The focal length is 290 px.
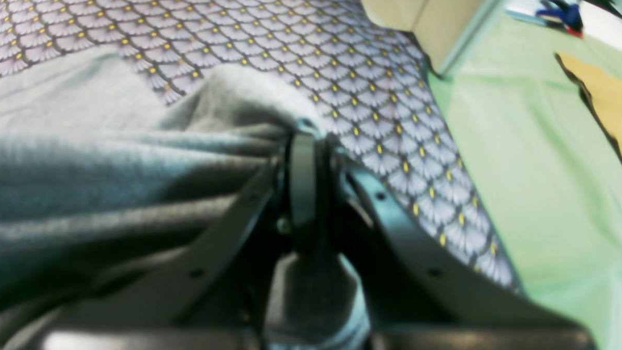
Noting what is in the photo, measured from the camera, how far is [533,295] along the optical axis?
0.19 metres

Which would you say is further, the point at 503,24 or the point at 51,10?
the point at 503,24

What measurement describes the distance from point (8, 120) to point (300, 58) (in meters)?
0.24

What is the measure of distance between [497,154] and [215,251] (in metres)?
0.30

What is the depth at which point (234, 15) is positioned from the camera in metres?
0.34

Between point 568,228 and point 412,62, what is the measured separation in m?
0.23

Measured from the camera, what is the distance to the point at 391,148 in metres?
0.25

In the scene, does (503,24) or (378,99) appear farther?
(503,24)

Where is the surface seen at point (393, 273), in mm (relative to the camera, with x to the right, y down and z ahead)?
(19, 22, 64)

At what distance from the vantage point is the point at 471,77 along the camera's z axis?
14.01 inches

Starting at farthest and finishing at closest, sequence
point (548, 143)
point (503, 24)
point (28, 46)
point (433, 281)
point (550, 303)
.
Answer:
point (503, 24) > point (548, 143) > point (28, 46) > point (550, 303) > point (433, 281)

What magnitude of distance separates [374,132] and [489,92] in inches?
7.59

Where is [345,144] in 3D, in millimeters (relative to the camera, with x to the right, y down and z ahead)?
(30, -27, 248)

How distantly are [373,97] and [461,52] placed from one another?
13.2 centimetres

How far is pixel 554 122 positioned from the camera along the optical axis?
33.2cm

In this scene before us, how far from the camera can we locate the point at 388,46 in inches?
13.70

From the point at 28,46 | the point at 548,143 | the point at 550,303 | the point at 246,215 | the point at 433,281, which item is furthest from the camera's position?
the point at 548,143

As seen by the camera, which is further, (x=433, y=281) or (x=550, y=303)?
(x=550, y=303)

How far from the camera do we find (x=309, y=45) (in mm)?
327

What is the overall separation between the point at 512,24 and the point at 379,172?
0.47 m

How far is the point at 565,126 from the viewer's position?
332mm

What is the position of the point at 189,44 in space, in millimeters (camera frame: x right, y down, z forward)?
(-123, -132, 291)

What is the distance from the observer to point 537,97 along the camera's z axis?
0.36m
